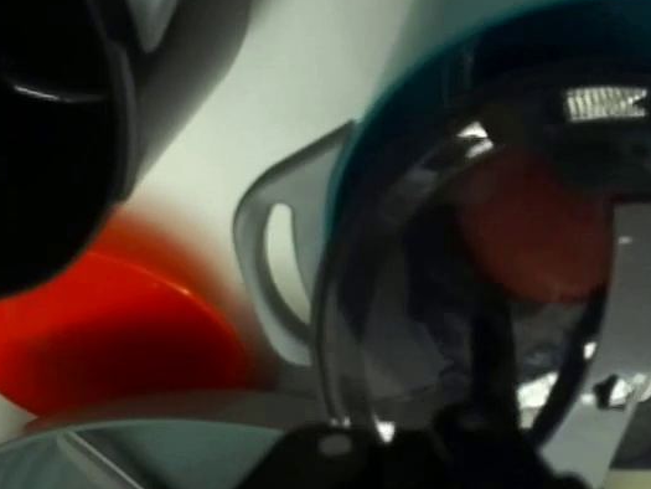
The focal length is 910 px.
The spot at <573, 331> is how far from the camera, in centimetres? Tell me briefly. The spot at <573, 331> appears at a camera distance of 16.2 centimeters.
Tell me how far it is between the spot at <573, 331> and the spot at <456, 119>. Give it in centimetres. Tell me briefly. A string stretched from the spot at <573, 331> to the spot at <456, 119> would measure 4.6 centimeters.
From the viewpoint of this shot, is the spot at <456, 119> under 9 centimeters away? No.
